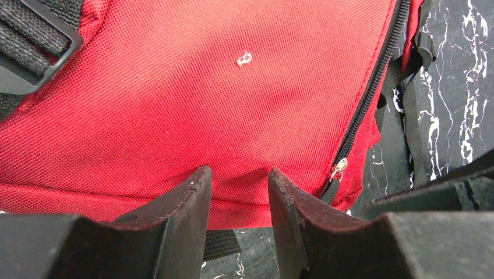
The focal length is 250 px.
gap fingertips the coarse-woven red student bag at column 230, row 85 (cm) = 5.1
